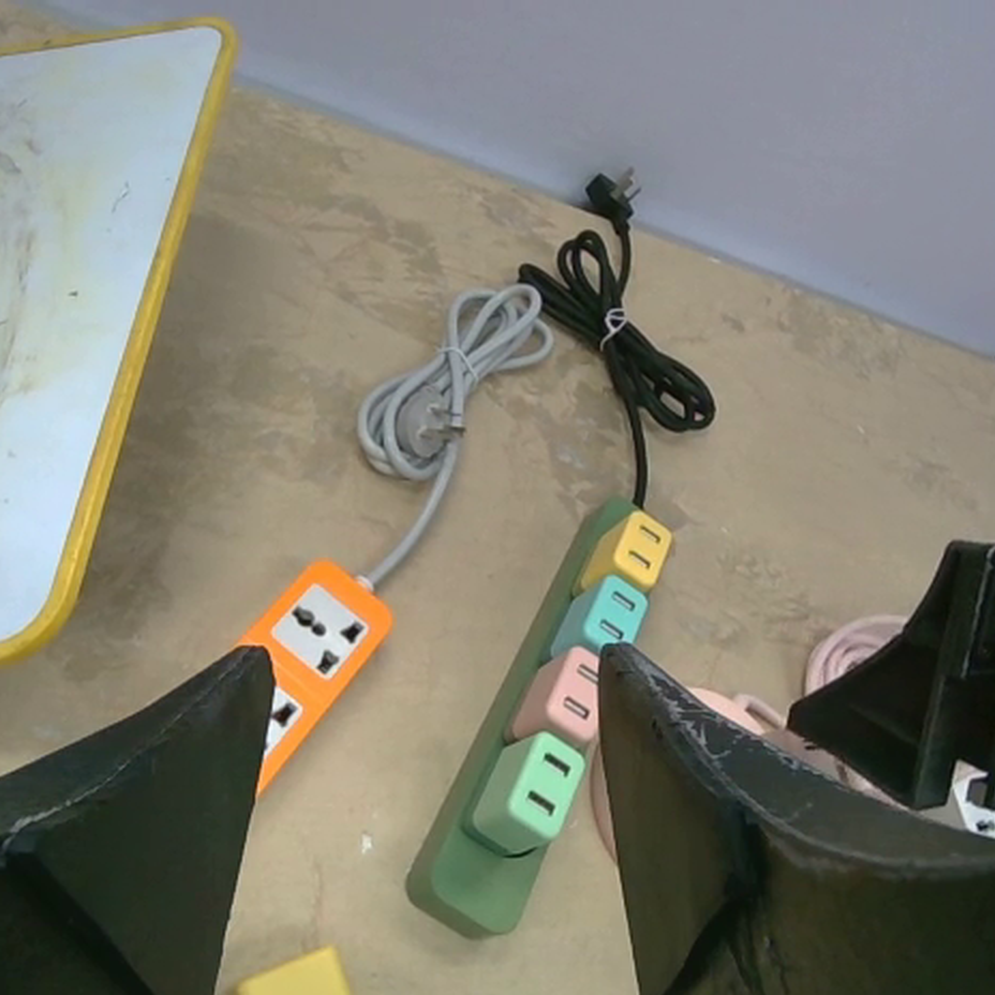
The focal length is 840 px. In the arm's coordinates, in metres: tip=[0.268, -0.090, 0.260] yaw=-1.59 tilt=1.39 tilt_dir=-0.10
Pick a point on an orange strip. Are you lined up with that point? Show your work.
Orange strip: at (301, 646)
Where the gripper would land if lowered straight down: (209, 865)
Gap right in the image ≈ 0.020 m
Gap up in the image ≈ 0.087 m
Image right, in the arm's axes = (cos(yaw), sin(yaw)) = (cos(-1.59), sin(-1.59)) = (-0.019, -1.000)
Image up, in the arm's axes = (-sin(yaw), cos(yaw)) = (1.000, -0.019)
Move = gap right × image right + gap up × image up = 0.020 × (-0.019, -1.000) + 0.087 × (1.000, -0.019) = (0.087, -0.022) m
Target = tip + move = (0.268, -0.090) + (0.087, -0.022) = (0.355, -0.112) m
Distance to move = √(0.087² + (-0.022)²) = 0.090 m
Lined up (within 0.02 m)? 0.090 ≥ 0.02, so no
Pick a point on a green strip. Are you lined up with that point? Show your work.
Green strip: at (466, 884)
Where the gripper would land if lowered straight down: (209, 865)
Gap right in the image ≈ 0.102 m
Gap up in the image ≈ -0.005 m
Image right, in the arm's axes = (cos(yaw), sin(yaw)) = (cos(-1.59), sin(-1.59)) = (-0.019, -1.000)
Image up, in the arm's axes = (-sin(yaw), cos(yaw)) = (1.000, -0.019)
Move = gap right × image right + gap up × image up = 0.102 × (-0.019, -1.000) + (-0.005) × (1.000, -0.019) = (-0.007, -0.102) m
Target = tip + move = (0.268, -0.090) + (-0.007, -0.102) = (0.261, -0.192) m
Distance to move = √((-0.007)² + (-0.102)²) = 0.102 m
Lined up (within 0.02 m)? 0.102 ≥ 0.02, so no
